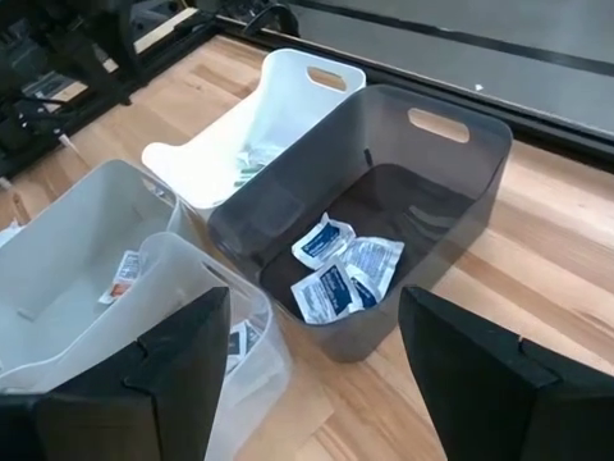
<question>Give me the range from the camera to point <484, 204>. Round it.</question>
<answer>about 12 inches</answer>
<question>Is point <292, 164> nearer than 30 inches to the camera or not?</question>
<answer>yes</answer>
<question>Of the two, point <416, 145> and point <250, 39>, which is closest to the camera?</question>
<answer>point <416, 145></answer>
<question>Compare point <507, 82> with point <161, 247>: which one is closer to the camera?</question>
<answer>point <161, 247></answer>
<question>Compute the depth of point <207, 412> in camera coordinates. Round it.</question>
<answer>about 3 inches</answer>
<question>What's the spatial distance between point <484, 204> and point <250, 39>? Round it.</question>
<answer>about 20 inches</answer>
